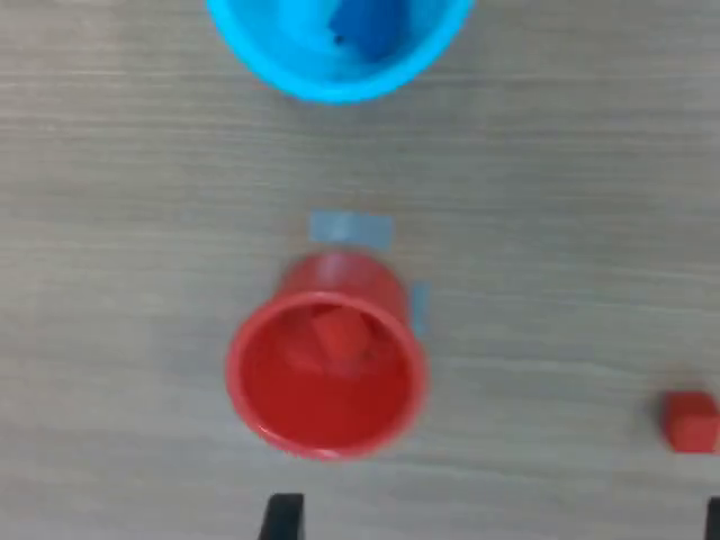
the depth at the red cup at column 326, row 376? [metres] 0.395 metres.
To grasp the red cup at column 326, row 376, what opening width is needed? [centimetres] 9.2 centimetres.
